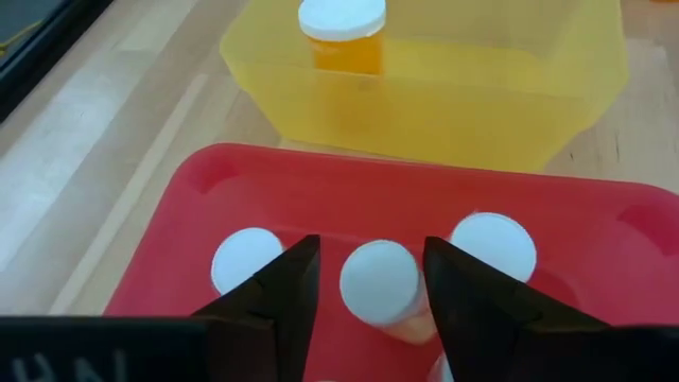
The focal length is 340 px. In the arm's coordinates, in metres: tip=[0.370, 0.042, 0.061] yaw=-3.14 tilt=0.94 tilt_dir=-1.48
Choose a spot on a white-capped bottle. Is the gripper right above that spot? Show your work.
White-capped bottle: at (379, 281)
Going straight down, the gripper lands at: (374, 255)
Offset right in the image ≈ 0.001 m
Offset up in the image ≈ -0.008 m
Image right, in the arm's axes = (cos(yaw), sin(yaw)) = (cos(-3.14), sin(-3.14)) = (-1.000, -0.002)
Image up, in the arm's axes = (-sin(yaw), cos(yaw)) = (0.002, -1.000)
Move = offset right * image right + offset up * image up = 0.001 * (-1.000, -0.002) + (-0.008) * (0.002, -1.000) = (-0.001, 0.008) m
Target = tip + move = (0.370, 0.042) + (-0.001, 0.008) = (0.369, 0.050) m
Distance to move = sqrt((-0.001)^2 + 0.008^2) = 0.008 m
Lined up (within 0.02 m)? 0.008 < 0.02, so yes
